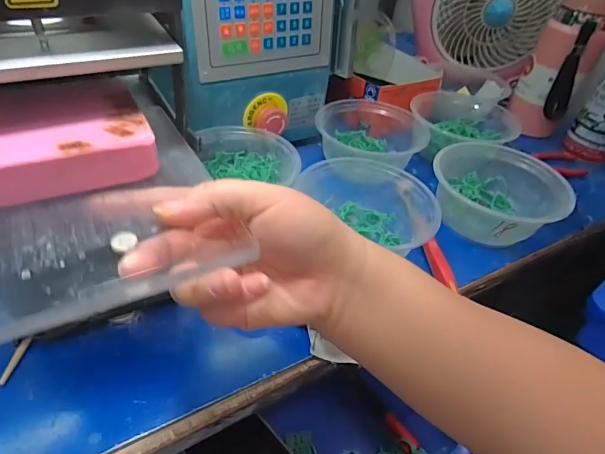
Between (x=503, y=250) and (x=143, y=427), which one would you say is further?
(x=503, y=250)

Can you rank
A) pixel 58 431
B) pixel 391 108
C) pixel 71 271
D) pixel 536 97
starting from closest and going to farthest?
pixel 71 271 < pixel 58 431 < pixel 391 108 < pixel 536 97

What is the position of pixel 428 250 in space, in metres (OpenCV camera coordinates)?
(0.126, 0.024, 0.421)

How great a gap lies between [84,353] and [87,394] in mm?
33

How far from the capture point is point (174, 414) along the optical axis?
0.932 feet

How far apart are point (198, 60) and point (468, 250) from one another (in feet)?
1.13

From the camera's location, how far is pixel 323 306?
8.07 inches

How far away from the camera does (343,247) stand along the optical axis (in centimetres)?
20.5

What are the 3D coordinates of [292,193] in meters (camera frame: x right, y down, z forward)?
(-0.006, -0.016, 0.200)

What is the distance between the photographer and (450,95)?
24.13 inches

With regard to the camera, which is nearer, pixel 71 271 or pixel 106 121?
pixel 71 271

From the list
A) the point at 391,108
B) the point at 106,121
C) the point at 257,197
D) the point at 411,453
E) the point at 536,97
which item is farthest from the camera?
the point at 536,97

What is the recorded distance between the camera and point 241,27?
41.0 centimetres

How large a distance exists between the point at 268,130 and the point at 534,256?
32.5 centimetres

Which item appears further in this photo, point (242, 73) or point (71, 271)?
point (242, 73)

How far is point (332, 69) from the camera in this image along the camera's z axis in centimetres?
51.8

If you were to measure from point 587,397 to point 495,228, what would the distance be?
20.2 centimetres

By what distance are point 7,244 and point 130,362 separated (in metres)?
0.16

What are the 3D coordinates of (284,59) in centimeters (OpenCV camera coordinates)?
(-2.2, -18.9, 45.3)

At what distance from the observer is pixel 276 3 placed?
418 mm

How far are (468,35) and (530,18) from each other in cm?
8.3

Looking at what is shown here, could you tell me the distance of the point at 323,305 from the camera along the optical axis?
0.20 metres

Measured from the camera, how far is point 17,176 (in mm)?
182
